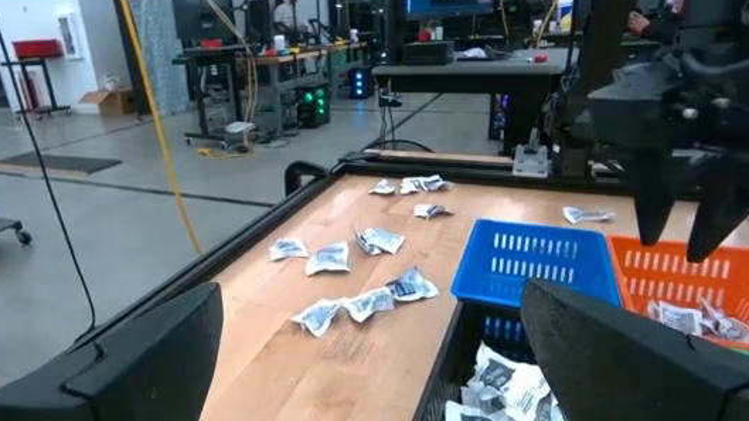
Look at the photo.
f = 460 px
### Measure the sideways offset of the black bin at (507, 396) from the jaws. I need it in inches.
4.0in to the right

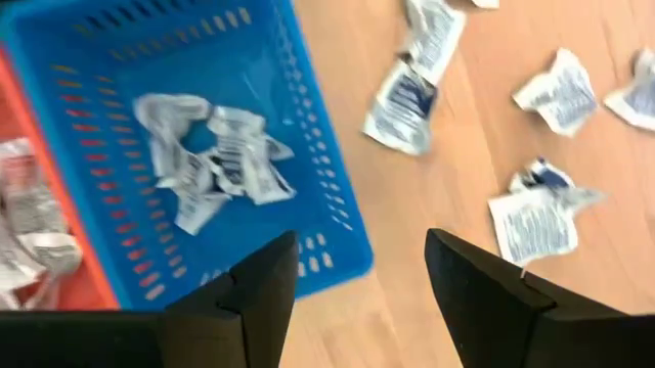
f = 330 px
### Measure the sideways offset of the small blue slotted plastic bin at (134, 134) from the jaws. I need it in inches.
4.6in to the left

